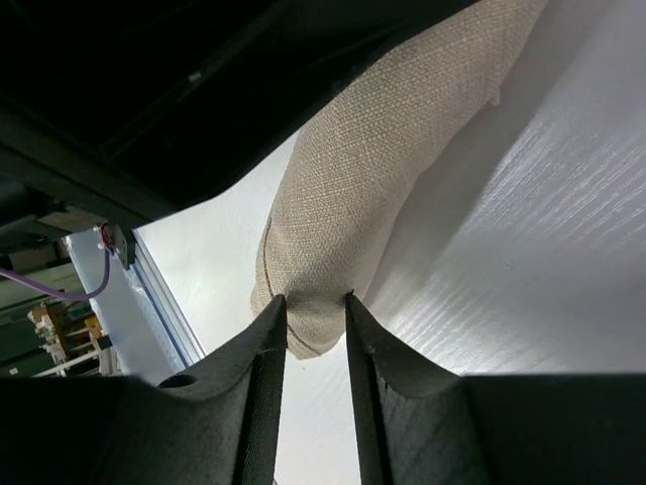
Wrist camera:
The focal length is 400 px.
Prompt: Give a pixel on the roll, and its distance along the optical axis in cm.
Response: (384, 172), 12.0 cm

